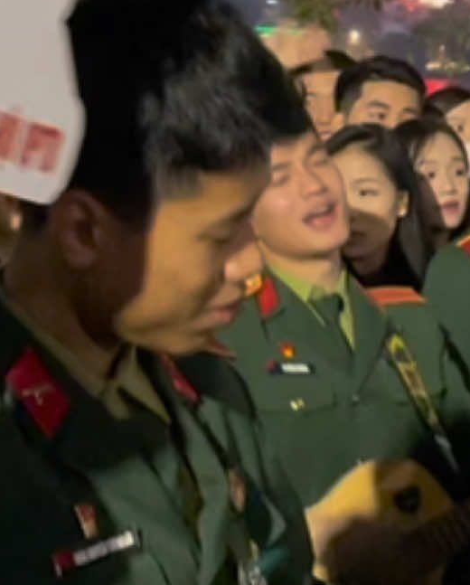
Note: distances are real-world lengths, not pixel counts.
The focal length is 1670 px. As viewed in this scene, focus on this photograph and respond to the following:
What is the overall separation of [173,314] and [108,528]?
176 mm

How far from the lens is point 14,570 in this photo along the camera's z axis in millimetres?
1272

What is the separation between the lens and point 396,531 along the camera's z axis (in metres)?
2.62

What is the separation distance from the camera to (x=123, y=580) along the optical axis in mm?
1328

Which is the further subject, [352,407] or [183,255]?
[352,407]

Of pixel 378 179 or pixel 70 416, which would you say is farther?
pixel 378 179

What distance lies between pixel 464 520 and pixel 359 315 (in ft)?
1.24

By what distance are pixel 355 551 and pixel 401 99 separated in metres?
2.29

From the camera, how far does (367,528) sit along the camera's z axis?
8.50ft

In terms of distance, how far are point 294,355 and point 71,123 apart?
64.1 inches

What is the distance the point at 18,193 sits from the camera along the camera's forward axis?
1124 millimetres

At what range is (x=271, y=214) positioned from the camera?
102 inches

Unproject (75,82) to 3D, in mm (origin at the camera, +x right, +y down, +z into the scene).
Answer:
(-119, -157, 1247)

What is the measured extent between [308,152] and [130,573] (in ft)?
4.11

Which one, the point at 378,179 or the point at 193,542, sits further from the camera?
the point at 378,179

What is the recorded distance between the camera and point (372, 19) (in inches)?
607

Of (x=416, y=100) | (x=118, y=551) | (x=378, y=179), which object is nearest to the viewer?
(x=118, y=551)

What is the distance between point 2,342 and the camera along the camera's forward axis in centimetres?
137

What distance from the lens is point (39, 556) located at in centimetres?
129

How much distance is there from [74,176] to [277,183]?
3.93 feet

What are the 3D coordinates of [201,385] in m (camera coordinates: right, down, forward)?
(-0.03, 0.08, 1.54)

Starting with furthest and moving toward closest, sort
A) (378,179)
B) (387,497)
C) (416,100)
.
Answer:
(416,100) → (378,179) → (387,497)

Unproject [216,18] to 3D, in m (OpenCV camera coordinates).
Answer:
(-0.02, -0.23, 1.42)
